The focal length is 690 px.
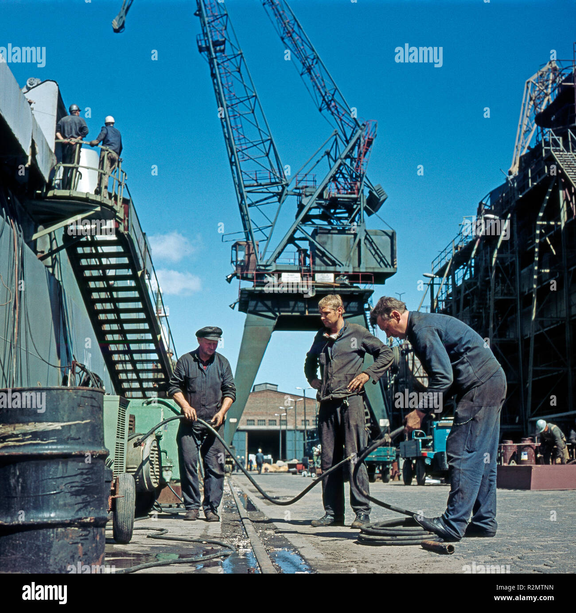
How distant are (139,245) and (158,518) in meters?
10.1

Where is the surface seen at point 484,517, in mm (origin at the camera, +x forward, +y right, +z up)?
(5055, 1434, -1538)

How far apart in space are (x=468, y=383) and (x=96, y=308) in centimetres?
1455

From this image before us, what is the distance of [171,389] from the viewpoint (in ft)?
23.4

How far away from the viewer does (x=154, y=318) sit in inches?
691

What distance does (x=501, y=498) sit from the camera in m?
11.4

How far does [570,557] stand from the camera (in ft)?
14.4

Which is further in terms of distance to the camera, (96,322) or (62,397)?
(96,322)

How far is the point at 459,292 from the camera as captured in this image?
43.4 meters

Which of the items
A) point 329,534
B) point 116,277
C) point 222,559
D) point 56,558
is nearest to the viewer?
point 56,558

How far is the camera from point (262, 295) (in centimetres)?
3262

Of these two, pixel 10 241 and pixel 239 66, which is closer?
pixel 10 241

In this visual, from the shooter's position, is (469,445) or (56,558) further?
(469,445)

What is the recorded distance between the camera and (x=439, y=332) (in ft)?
16.5

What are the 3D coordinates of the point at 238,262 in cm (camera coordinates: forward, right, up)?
(3303, -236, 208)

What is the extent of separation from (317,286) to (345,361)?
84.7 feet

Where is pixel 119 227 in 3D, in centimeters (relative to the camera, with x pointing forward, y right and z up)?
(1442, -351, 165)

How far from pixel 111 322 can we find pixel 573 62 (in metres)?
28.6

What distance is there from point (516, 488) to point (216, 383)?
9.90 metres

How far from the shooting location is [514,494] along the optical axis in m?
12.5

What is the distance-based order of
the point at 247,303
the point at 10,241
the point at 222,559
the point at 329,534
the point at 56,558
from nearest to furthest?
the point at 56,558 → the point at 222,559 → the point at 329,534 → the point at 10,241 → the point at 247,303
